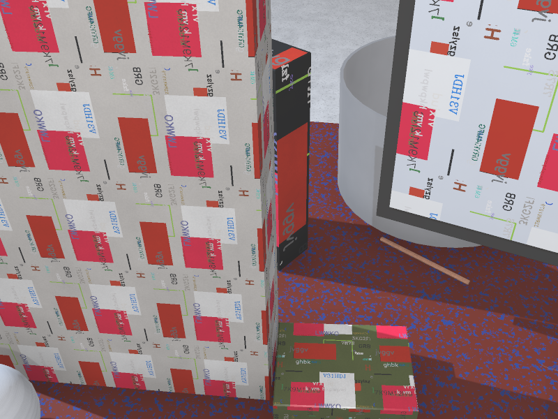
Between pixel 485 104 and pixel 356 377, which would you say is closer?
pixel 485 104

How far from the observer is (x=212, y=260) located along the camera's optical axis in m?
0.33

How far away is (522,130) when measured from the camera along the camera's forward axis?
1.135 feet

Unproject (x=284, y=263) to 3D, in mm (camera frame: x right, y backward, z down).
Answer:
(5, -508, 46)

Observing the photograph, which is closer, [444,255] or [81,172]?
[81,172]

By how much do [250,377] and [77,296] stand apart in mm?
122

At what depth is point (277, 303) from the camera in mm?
427

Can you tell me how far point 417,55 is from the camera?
1.144 ft

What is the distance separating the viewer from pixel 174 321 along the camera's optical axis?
368 millimetres

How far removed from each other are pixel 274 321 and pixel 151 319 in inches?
3.43

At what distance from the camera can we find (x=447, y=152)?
0.38 meters

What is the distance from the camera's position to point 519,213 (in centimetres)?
37.8

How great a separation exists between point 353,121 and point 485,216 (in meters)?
0.16

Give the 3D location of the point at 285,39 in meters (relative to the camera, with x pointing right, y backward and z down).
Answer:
(0.031, -2.836, -0.800)

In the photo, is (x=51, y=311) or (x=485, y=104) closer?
(x=485, y=104)

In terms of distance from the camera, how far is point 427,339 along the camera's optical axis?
449mm

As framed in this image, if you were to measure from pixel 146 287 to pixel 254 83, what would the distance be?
0.492 feet
